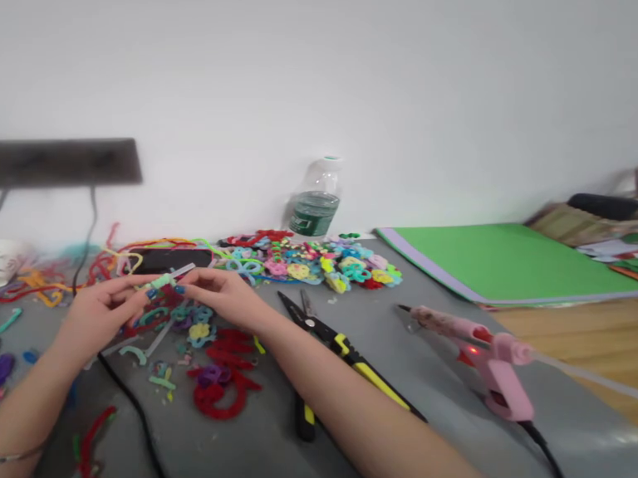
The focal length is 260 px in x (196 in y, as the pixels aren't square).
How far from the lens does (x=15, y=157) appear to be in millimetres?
181

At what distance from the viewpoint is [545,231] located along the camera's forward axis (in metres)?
0.771

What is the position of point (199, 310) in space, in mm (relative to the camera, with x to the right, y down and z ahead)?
(-151, 130, 329)

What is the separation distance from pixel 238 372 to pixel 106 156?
0.372 meters

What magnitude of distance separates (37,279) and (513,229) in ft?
3.103

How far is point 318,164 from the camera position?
404mm

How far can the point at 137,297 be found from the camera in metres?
0.226

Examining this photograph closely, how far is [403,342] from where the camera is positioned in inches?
16.11

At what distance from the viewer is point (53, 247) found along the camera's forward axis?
30.7cm

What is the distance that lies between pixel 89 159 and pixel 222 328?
0.331 metres

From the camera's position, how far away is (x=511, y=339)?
34.4 centimetres

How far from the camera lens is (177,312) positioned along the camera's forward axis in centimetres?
30.5

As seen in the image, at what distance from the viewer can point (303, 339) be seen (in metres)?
0.292

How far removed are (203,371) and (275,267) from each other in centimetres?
20.0

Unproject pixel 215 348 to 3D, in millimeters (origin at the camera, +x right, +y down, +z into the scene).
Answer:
(-115, 172, 301)

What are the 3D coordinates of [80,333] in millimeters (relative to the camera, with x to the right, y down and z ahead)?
(-207, 120, 185)
